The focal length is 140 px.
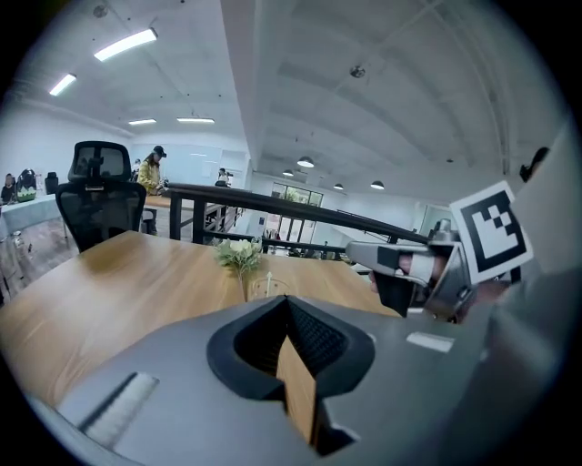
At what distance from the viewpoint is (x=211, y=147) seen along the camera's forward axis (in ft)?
13.000

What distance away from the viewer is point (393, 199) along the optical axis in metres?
5.355

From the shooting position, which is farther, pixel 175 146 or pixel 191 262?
pixel 175 146

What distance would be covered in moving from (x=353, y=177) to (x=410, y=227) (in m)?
3.450

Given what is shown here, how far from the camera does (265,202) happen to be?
2.190 feet

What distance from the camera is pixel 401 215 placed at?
16.392 feet

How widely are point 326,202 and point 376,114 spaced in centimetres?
453.0

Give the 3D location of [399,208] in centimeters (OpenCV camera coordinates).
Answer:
(492.9, -98.3, 510.2)

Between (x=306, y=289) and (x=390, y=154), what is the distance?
6017 millimetres

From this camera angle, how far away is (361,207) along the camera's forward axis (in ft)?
21.256

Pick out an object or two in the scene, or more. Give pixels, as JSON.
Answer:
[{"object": "black office chair", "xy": [95, 196]}, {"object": "spoon", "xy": [269, 279]}]

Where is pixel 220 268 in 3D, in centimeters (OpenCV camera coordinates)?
(-24.2, 13.2, 45.0)

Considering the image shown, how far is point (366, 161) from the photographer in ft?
16.745

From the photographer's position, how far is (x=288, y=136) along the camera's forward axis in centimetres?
465.7

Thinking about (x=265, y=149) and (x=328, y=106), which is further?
(x=265, y=149)

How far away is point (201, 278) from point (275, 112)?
15.656ft

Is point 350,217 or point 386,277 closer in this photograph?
point 386,277

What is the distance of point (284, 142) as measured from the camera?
510.1 cm
